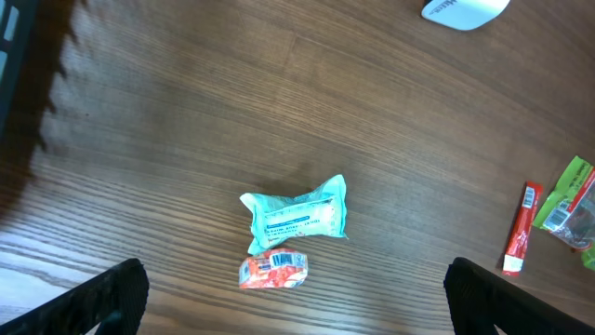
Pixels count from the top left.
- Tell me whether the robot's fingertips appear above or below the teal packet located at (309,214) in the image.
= below
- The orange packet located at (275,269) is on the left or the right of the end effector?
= left
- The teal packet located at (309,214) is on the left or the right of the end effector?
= right
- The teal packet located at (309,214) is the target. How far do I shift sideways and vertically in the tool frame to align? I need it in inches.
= right 0.5 / down 4.8
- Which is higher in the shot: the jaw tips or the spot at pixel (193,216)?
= the spot at pixel (193,216)
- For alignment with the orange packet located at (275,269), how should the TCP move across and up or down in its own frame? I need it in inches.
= left 1.0 / down 6.8
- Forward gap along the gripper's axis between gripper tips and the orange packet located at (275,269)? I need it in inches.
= 7.0
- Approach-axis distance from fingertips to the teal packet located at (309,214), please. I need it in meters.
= 0.208
